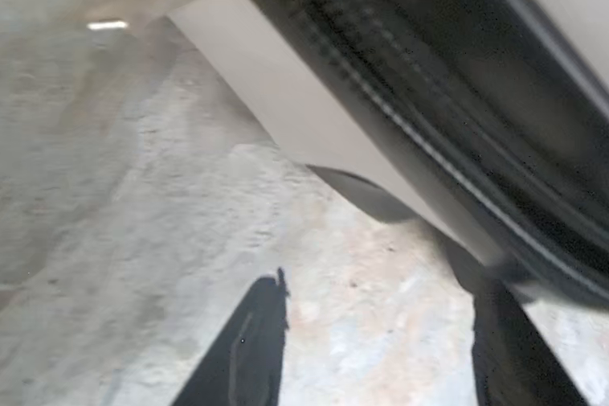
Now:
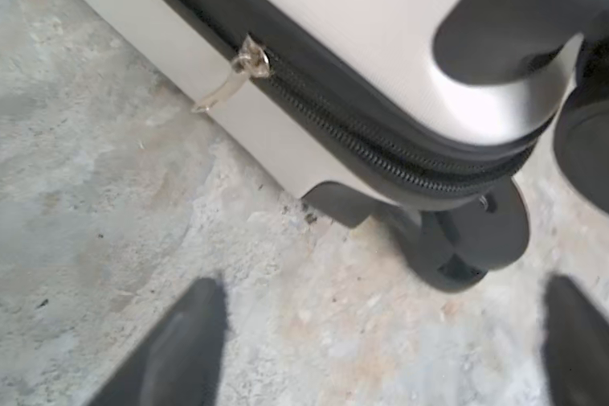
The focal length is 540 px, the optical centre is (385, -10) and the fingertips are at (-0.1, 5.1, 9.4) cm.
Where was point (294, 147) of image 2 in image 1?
[311, 110]
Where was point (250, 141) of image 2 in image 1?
[221, 60]
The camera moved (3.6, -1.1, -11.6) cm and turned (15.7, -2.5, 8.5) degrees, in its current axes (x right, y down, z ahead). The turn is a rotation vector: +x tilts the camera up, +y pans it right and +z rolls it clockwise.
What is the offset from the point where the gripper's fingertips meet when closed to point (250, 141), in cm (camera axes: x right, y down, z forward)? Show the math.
Match in image 1: (221, 60)
Lens distortion: small, but non-square pixels can throw off triangulation
Depth ≈ 24.2 cm
Right of the camera ≈ -6.0 cm
Down from the camera ≈ 6.3 cm
Offset = (right, down, depth) - fingertips = (-6.0, 6.3, 24.2) - (-0.1, 5.1, 9.4) = (-5.9, 1.2, 14.8) cm
Between the fingers? no
